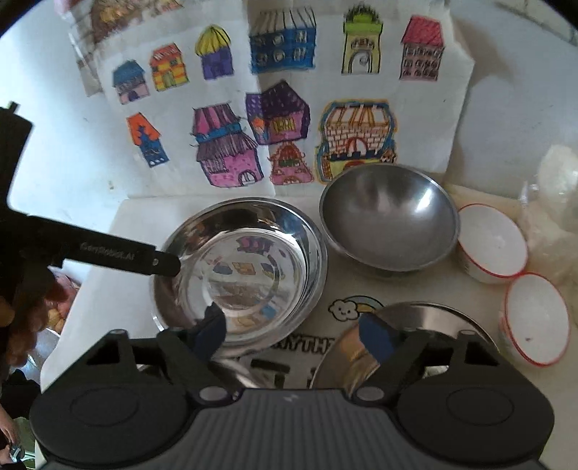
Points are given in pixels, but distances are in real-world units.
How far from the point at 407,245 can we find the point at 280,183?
164 mm

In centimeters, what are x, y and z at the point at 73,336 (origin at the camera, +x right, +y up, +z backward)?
(-27.3, -11.1, -23.4)

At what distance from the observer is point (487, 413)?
0.125 feet

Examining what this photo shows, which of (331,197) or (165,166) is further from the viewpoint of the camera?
(165,166)

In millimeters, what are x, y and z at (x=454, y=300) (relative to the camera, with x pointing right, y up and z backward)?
(154, -50, -215)

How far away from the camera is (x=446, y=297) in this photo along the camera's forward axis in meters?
0.219

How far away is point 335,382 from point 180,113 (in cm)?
29.9

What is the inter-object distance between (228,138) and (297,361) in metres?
0.236

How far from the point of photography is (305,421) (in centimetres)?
4.6

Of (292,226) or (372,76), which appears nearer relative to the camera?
(372,76)

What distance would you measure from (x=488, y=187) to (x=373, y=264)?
0.684ft

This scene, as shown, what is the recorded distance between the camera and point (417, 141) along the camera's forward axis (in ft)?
0.771

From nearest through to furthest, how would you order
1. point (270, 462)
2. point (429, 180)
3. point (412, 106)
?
point (270, 462) → point (412, 106) → point (429, 180)

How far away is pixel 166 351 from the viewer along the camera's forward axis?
2.79 inches

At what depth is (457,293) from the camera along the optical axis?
0.717ft

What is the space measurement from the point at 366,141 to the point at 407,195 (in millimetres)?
69

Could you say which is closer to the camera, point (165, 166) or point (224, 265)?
point (224, 265)

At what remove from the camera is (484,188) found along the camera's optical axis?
10.13 inches

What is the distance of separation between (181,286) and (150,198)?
186 millimetres

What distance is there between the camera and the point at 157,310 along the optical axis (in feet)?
0.705

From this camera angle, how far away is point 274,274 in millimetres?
246

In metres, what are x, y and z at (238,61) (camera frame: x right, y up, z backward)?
(-0.048, 0.169, -0.194)

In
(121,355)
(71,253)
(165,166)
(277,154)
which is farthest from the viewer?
(165,166)
